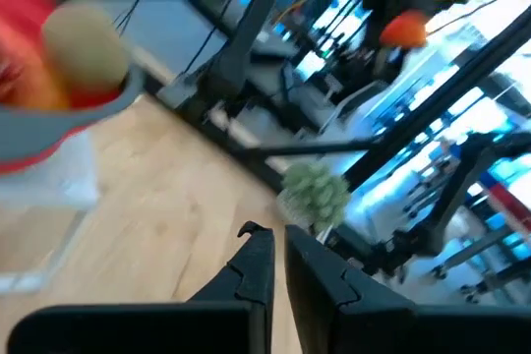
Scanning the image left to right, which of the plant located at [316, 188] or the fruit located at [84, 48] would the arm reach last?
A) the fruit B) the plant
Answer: B
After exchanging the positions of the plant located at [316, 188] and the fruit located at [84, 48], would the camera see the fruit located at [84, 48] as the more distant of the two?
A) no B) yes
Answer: B
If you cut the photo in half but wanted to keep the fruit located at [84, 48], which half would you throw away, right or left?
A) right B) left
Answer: A
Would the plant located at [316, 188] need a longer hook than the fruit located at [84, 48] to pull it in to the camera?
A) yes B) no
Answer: A
